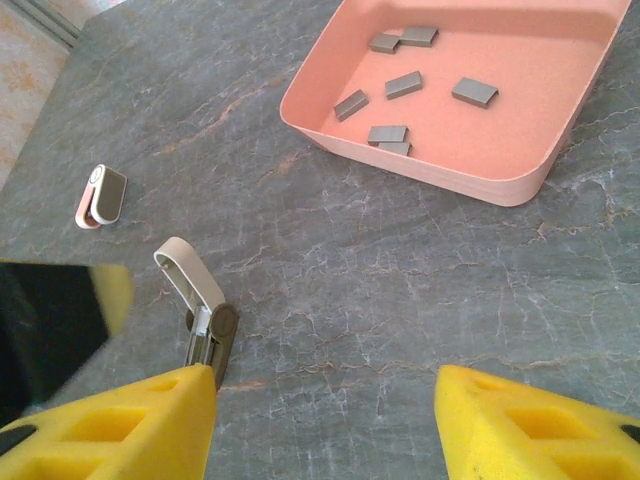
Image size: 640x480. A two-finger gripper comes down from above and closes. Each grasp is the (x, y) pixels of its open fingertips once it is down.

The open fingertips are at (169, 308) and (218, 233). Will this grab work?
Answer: Yes

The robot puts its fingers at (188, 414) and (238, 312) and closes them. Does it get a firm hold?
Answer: No

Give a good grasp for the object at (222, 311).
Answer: [[159, 303], [227, 282]]

